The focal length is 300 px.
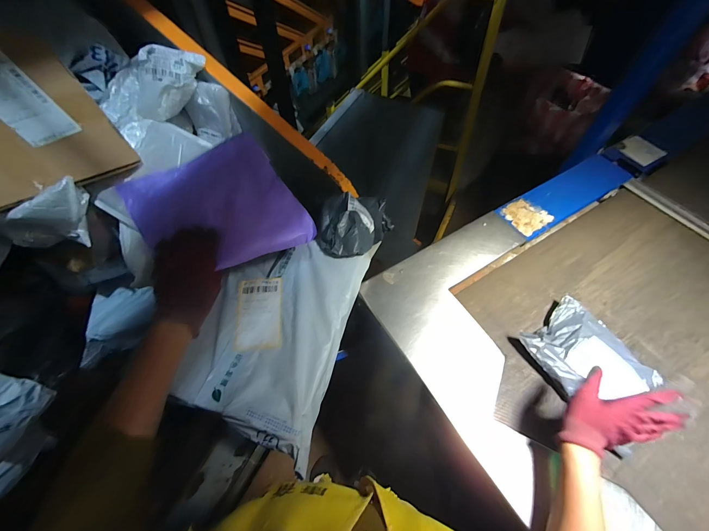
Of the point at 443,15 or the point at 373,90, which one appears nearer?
the point at 443,15

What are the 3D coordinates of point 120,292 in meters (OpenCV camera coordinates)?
(-0.520, 0.060, 0.676)

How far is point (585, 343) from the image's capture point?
1.767ft

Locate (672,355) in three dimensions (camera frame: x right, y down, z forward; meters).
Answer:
(0.597, 0.169, 0.570)

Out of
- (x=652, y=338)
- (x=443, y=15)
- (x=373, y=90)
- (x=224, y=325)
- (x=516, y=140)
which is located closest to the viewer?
(x=224, y=325)

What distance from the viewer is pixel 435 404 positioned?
52.4 centimetres

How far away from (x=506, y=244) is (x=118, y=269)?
33.38 inches

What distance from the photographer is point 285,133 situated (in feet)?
2.103

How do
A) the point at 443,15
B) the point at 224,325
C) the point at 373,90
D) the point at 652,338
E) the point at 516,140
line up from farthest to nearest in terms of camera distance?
the point at 373,90
the point at 516,140
the point at 443,15
the point at 652,338
the point at 224,325

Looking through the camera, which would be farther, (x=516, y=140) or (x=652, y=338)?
(x=516, y=140)

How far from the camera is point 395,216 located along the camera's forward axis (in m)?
1.673

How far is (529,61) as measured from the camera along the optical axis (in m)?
1.439

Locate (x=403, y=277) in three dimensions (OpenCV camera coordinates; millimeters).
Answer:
(101, 24, 633)

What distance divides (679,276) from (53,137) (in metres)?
1.197

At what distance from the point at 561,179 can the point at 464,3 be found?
92.0cm

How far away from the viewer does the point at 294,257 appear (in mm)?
573

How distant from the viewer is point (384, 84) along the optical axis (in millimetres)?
2249

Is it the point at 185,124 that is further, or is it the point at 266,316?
the point at 185,124

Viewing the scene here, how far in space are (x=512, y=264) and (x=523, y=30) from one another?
1.297m

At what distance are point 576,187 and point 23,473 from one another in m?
1.354

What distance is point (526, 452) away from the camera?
485 mm

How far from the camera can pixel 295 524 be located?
287 mm

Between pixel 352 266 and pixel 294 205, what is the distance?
0.151m
